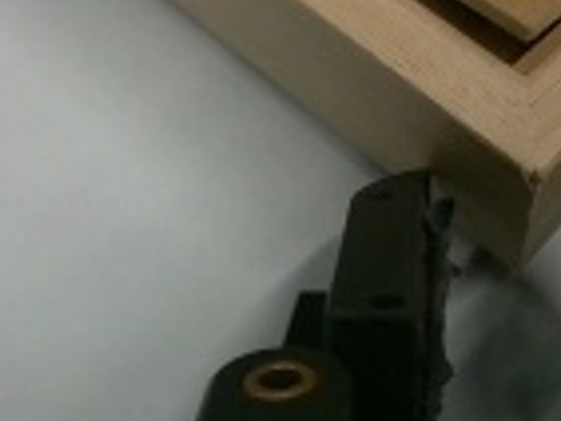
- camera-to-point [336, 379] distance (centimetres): 6.5
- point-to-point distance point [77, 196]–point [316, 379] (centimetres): 6.9
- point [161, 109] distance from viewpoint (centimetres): 13.1
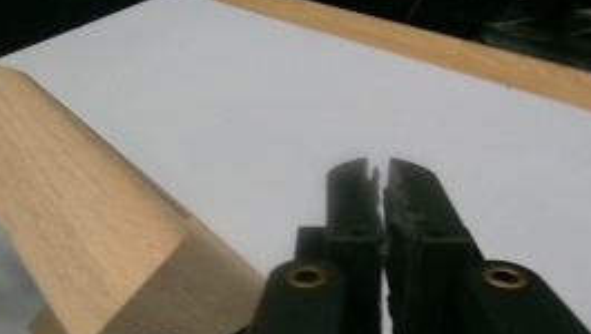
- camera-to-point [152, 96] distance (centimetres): 38.9
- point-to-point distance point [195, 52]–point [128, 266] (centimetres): 37.5
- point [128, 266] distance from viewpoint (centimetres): 9.6
